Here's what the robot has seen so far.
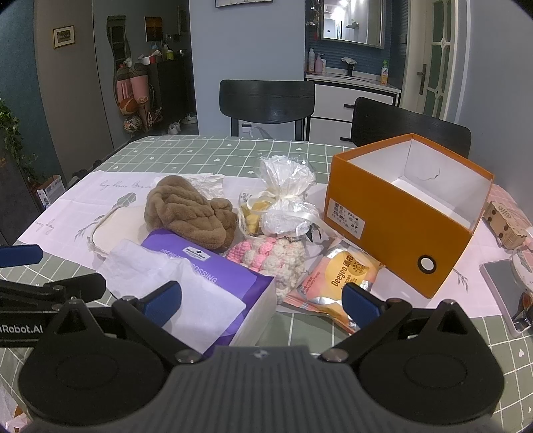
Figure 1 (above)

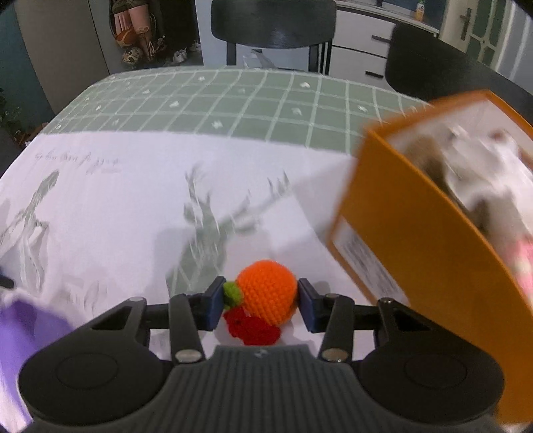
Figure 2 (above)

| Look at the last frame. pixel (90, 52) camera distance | 151.8 cm |
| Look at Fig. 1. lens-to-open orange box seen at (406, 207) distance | 25.6 cm |
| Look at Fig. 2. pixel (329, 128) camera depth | 28.3 cm |
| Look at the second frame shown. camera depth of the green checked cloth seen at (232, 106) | 31.7 cm |
